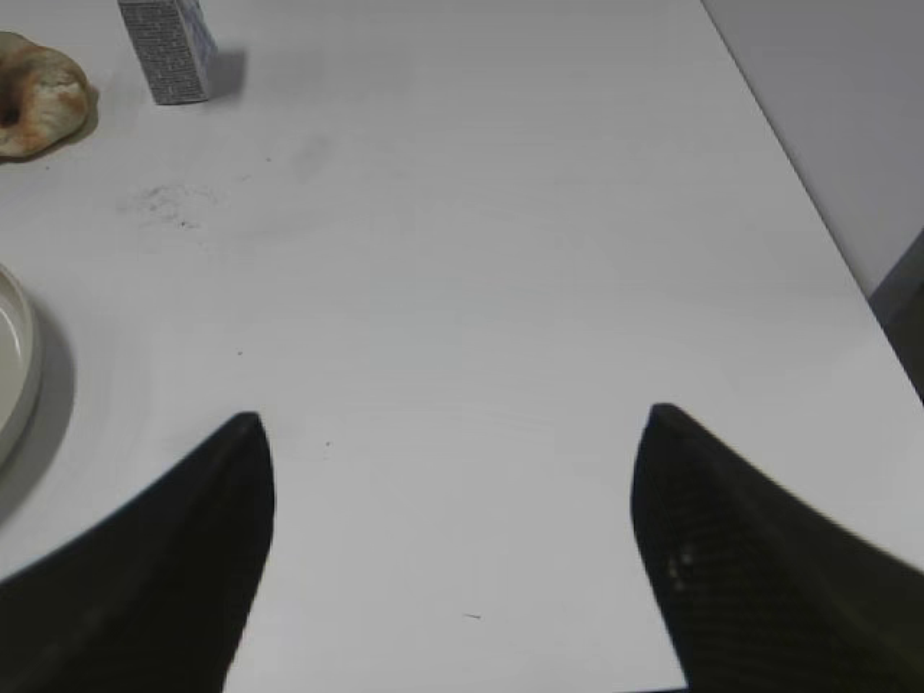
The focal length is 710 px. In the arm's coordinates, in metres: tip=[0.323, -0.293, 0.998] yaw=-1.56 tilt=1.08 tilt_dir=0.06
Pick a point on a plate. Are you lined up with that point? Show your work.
Plate: at (13, 368)
Where the gripper would land if lowered straight down: (500, 689)
Offset right in the picture ≈ -0.240 m
Offset up in the picture ≈ 0.153 m
Picture right, in the arm's axes = (cos(yaw), sin(yaw)) = (cos(-1.56), sin(-1.56)) = (0.011, -1.000)
Picture up, in the arm's axes = (-sin(yaw), cos(yaw)) = (1.000, 0.011)
Move = offset right × picture right + offset up × picture up = -0.240 × (0.011, -1.000) + 0.153 × (1.000, 0.011) = (0.150, 0.242) m
Goal = tip + move = (0.323, -0.293) + (0.150, 0.242) = (0.473, -0.051) m
Length of the move = √(0.150² + 0.242²) = 0.285 m
Lined up (within 0.02 m)? 0.285 ≥ 0.02, so no
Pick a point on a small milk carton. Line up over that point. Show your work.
Small milk carton: at (169, 46)
Where the gripper would land if lowered straight down: (500, 689)
Offset right in the picture ≈ -0.196 m
Offset up in the picture ≈ 0.376 m
Picture right, in the arm's axes = (cos(yaw), sin(yaw)) = (cos(-1.56), sin(-1.56)) = (0.011, -1.000)
Picture up, in the arm's axes = (-sin(yaw), cos(yaw)) = (1.000, 0.011)
Move = offset right × picture right + offset up × picture up = -0.196 × (0.011, -1.000) + 0.376 × (1.000, 0.011) = (0.374, 0.200) m
Goal = tip + move = (0.323, -0.293) + (0.374, 0.200) = (0.697, -0.093) m
Length of the move = √(0.374² + 0.200²) = 0.424 m
Already lined up (within 0.02 m)? 0.424 ≥ 0.02, so no
